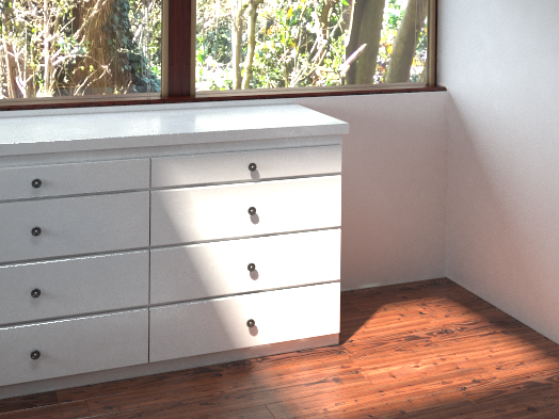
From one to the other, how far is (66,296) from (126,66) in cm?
107

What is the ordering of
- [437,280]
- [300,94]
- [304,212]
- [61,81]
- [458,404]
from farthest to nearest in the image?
[437,280] → [300,94] → [61,81] → [304,212] → [458,404]

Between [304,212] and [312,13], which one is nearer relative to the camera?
[304,212]

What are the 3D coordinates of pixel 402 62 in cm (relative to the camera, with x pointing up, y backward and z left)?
(70, -447, -60)

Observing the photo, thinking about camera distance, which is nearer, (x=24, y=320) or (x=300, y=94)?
(x=24, y=320)

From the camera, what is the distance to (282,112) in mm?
3931

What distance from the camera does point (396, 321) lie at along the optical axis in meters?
4.13

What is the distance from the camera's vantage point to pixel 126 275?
3.49 m

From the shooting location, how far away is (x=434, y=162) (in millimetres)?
4516

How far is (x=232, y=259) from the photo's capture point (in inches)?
143

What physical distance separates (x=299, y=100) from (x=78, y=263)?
4.21 feet

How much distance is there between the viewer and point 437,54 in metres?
4.51

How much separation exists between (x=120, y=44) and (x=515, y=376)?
2066 millimetres

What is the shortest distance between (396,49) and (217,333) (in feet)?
5.35

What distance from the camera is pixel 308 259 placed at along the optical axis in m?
3.73

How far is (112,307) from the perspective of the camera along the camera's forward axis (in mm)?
3506

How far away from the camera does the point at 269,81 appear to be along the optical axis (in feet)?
14.0

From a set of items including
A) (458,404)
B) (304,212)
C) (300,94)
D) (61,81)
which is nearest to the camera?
(458,404)

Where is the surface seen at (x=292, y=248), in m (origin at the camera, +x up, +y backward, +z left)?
(-0.14, -3.70, -0.05)

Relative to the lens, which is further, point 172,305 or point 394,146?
point 394,146

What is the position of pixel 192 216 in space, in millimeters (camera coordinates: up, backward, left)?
(-21, -3527, 315)

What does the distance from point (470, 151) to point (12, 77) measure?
2.05 metres

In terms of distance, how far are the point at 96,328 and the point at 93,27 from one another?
1.25m
